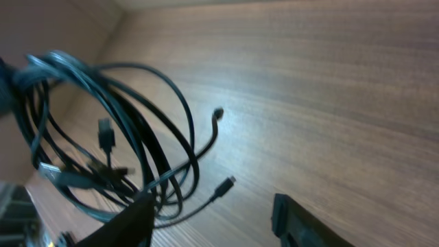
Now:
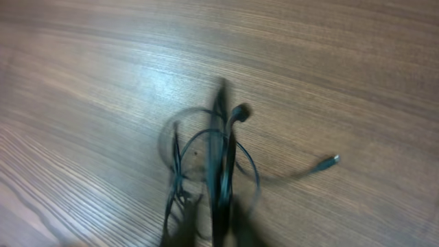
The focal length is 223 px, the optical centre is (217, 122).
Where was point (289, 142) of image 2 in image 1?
[321, 173]
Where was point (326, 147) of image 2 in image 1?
[361, 180]
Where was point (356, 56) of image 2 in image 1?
[394, 91]
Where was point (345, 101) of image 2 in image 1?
[382, 135]
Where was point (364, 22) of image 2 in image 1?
[403, 59]
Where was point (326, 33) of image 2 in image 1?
[362, 71]
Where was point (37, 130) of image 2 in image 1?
[118, 150]
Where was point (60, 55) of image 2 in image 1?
hidden
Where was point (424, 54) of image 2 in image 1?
out of view
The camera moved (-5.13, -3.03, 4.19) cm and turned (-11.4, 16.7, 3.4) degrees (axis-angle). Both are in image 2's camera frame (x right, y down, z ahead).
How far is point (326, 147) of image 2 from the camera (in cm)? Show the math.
In image 1: (361, 180)
Lens distortion: small
Without the rotation = (361, 180) rotated by (11.4, -16.7, -3.4) degrees = (281, 124)
Shift in x = 281 - 326 = -45 px
Pixels from centre = 281 - 217 = 64 px
Depth = (focal length * move right - pixels from centre * move ahead) / shift = (223 * (-5.13) - 64 * 4.19) / (-45) = (-1143.99 - 268.16) / (-45) = -1412.15 / (-45) = 31.4 cm
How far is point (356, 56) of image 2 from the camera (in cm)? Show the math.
In image 1: (394, 91)
Lens distortion: small
Without the rotation = (394, 91) rotated by (11.4, -16.7, -3.4) degrees = (308, 45)
Shift in x = 308 - 356 = -48 px
Pixels from centre = 308 - 217 = 91 px
Depth = (focal length * move right - pixels from centre * move ahead) / shift = (223 * (-5.13) - 91 * 4.19) / (-48) = (-1143.99 - 381.29) / (-48) = -1525.28 / (-48) = 31.8 cm
